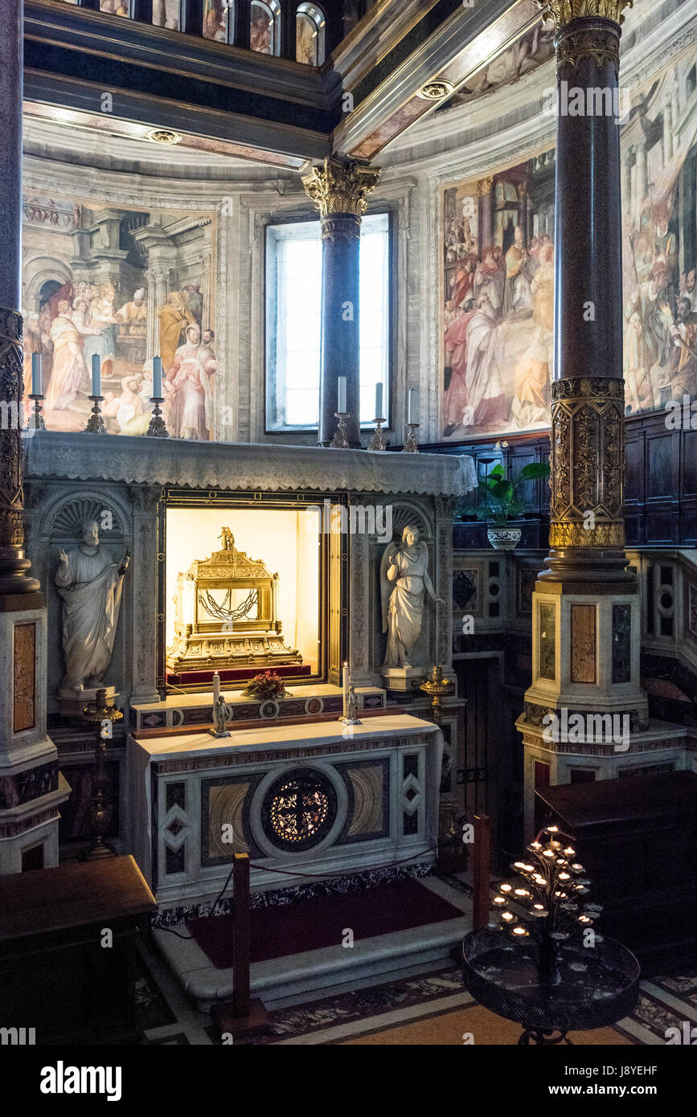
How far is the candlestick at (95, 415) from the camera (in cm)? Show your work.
Endpoints: (95, 396), (95, 433)
True size ≈ 32.2 cm
Apparent size = 433 − 396 = 37 px
Focal length ≈ 820 px
Depth = focal length × true size / apparent size = 820 × 32.2 / 37 = 713.6 cm
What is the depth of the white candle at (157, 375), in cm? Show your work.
Endpoints: (157, 356), (157, 399)
True size ≈ 37.5 cm
Apparent size = 399 − 356 = 43 px
Depth = focal length × true size / apparent size = 820 × 37.5 / 43 = 715.1 cm
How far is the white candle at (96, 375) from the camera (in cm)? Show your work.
Endpoints: (97, 353), (97, 397)
True size ≈ 37.3 cm
Apparent size = 397 − 353 = 44 px
Depth = focal length × true size / apparent size = 820 × 37.3 / 44 = 695.1 cm
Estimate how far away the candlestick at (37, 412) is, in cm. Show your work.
Endpoints: (35, 396), (37, 430)
True size ≈ 28.2 cm
Apparent size = √((37 − 35)² + (430 − 396)²) = 34 px
Depth = focal length × true size / apparent size = 820 × 28.2 / 34 = 680.1 cm
